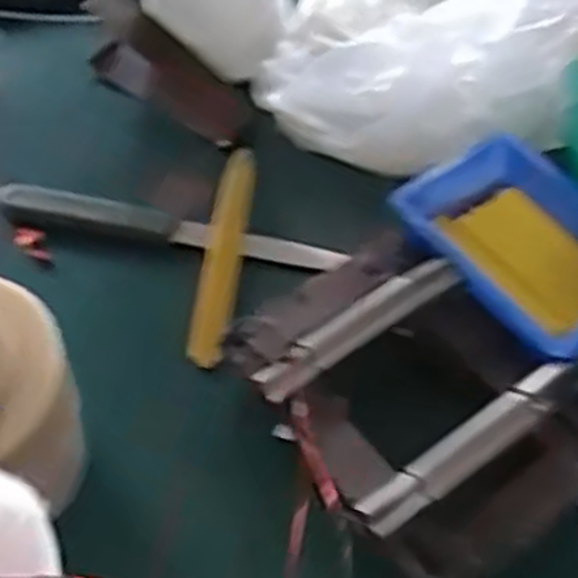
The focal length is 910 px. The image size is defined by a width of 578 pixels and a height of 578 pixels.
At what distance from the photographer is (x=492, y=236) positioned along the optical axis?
56.8cm

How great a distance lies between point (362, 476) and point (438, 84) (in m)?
0.244

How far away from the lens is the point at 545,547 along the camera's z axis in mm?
446

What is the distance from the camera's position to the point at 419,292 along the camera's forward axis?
523mm

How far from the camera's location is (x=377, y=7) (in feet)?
2.106

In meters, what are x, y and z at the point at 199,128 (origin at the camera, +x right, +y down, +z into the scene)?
(-0.064, -0.116, 0.681)

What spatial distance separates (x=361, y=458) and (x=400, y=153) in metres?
0.234

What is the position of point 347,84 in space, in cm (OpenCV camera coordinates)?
(3.8, -13.0, 58.8)

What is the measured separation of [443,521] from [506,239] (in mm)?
194

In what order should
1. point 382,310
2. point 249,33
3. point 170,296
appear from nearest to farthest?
point 382,310
point 170,296
point 249,33

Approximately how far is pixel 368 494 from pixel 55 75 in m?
0.439

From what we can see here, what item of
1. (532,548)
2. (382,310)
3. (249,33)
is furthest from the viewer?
(249,33)

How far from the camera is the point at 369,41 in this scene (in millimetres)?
570

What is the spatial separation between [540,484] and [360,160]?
26.9cm

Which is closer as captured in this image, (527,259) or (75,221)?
(527,259)

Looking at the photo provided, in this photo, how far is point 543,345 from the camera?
48.3 cm

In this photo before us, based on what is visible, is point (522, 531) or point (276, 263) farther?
point (276, 263)

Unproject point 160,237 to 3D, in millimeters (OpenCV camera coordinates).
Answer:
(-83, -33, 611)

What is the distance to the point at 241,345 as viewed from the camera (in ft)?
1.730

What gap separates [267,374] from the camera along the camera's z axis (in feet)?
1.621

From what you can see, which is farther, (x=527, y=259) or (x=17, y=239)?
(x=17, y=239)

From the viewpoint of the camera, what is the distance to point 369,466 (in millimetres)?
469

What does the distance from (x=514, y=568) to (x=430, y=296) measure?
163mm
